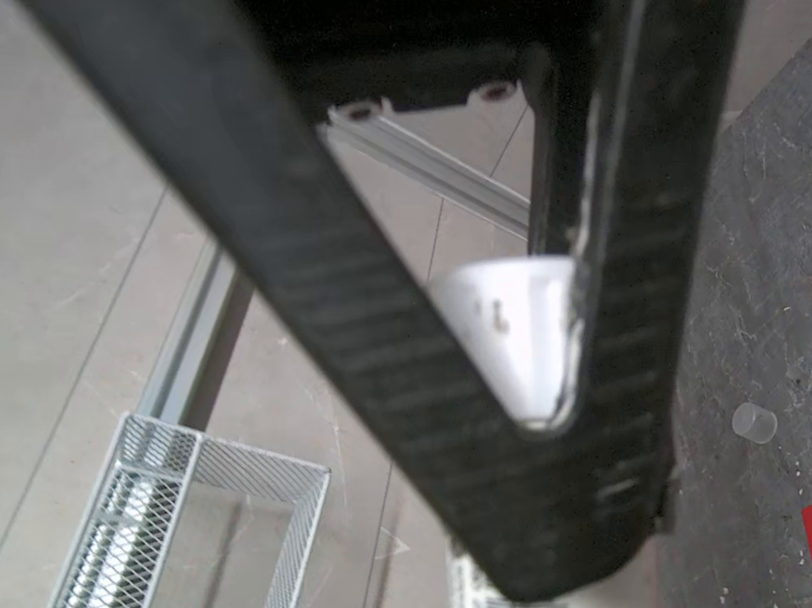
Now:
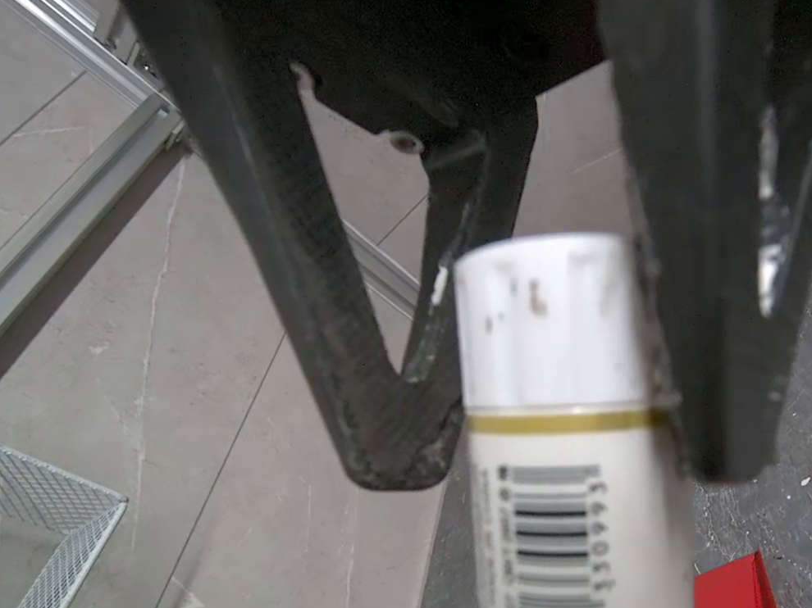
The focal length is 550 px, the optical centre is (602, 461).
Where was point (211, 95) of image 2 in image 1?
moved
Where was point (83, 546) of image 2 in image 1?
[307, 513]
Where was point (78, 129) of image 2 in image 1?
hidden
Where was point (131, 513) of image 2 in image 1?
[338, 478]
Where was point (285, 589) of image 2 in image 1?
hidden
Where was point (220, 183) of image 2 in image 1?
moved
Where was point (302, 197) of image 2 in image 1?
moved
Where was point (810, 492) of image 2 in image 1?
out of view
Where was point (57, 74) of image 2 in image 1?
hidden
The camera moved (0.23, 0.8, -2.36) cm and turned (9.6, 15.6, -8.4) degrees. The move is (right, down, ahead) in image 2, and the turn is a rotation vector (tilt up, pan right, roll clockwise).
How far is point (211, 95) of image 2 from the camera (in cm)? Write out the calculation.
In image 1: it moved, so can't triangulate
Depth by eye ≈ 6.2 cm
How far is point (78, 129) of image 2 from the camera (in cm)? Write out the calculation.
In image 1: hidden, so can't triangulate
Depth by eye ≈ 53.2 cm
